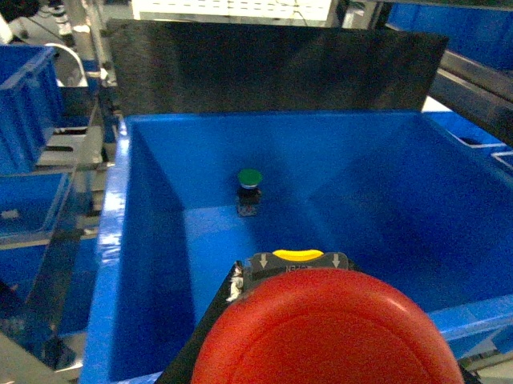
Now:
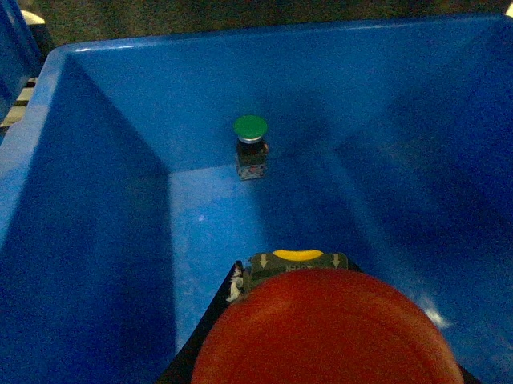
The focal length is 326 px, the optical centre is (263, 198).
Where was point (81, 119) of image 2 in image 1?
[140, 167]
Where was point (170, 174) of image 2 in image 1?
[186, 210]
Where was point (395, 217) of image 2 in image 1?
[352, 246]
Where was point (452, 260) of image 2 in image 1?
[392, 276]
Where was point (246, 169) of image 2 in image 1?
[244, 208]
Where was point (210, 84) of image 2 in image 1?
[224, 147]
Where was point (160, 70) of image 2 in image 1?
[192, 136]
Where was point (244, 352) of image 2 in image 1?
on the gripper
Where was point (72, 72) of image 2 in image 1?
[136, 135]
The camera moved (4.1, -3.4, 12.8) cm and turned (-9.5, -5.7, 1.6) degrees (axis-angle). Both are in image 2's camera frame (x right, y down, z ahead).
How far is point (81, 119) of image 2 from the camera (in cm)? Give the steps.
Match in image 1: (140, 167)
Lens distortion: small
Corrected for the turn = (140, 167) rotated by (9.5, 5.7, -1.6) degrees = (171, 116)
Shift in x = 171 − 81 = 90 px
Pixels from centre = 171 − 263 = -92 px
Depth = (focal length × move right − pixels from centre × move ahead) / shift = (326 × 4.1 − (-92) × 12.8) / 90 = (1336.6 − (-1177.6)) / 90 = 2514.2 / 90 = 27.9 cm
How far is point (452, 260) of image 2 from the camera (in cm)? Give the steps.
Match in image 1: (392, 276)
Lens distortion: small
Corrected for the turn = (392, 276) rotated by (9.5, 5.7, -1.6) degrees = (429, 219)
Shift in y = 219 − 260 = -41 px
Pixels from centre = 219 − 198 = 21 px
Depth = (focal length × move down − pixels from centre × move ahead) / shift = (326 × (-3.4) − 21 × 12.8) / (-41) = (-1108.4 − 268.8) / (-41) = -1377.2 / (-41) = 33.6 cm
